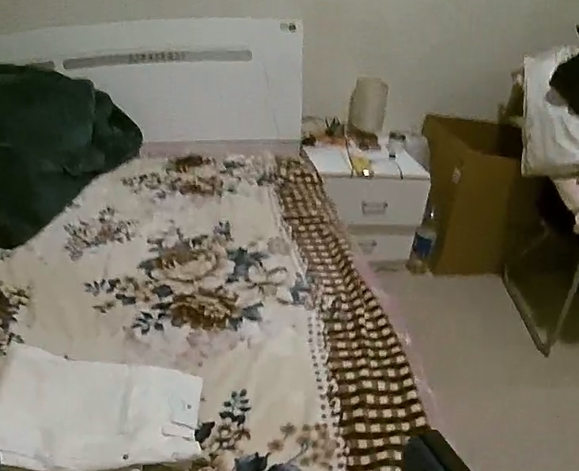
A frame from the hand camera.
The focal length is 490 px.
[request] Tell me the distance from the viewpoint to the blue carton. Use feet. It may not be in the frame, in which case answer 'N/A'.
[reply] N/A
[request] Taking depth into account, what's the distance between the spot at 281,203 and the spot at 179,85, in feet?
[reply] ~2.0 ft.
[request] At which pixel can you see a nightstand, and how far away, in feet? It may not be in the frame, in which case answer 'N/A'.
[reply] 377,199, 5.5 ft
